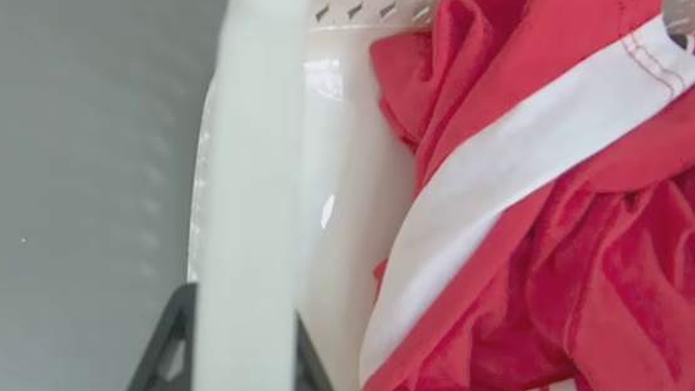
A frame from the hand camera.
### which one closer to camera, point (x=438, y=327) or point (x=194, y=59)?
Point (x=438, y=327) sits closer.

### How much distance separates the camera from point (x=4, y=28)?
19.0 cm, roughly.

### Tell me how far into the scene point (x=66, y=312) sits, measured from the camera.
I'd say 19.8 cm.

